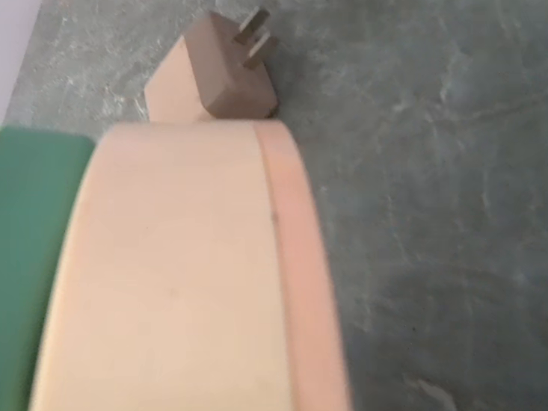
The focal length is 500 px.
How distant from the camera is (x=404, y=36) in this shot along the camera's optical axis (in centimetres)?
14.7

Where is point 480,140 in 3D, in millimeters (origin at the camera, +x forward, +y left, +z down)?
(131, -49, -16)

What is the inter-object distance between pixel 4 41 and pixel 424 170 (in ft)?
1.342

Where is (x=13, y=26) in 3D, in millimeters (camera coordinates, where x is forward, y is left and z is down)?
(407, 237, -150)

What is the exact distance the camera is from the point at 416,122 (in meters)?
0.142

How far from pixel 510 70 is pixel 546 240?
0.037m

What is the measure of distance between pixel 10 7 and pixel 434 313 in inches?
16.71

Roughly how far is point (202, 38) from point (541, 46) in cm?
9.7

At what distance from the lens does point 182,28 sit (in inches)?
8.64

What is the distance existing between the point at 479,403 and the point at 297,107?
8.7cm

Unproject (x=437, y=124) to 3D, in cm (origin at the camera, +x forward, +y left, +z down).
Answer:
(13.8, -4.1, -2.1)

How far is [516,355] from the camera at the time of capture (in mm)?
123

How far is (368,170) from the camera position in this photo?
0.489 feet

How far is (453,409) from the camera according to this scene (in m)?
0.130

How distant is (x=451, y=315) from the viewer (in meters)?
0.132

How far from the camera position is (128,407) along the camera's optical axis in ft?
0.159

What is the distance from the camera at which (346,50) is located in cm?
15.8
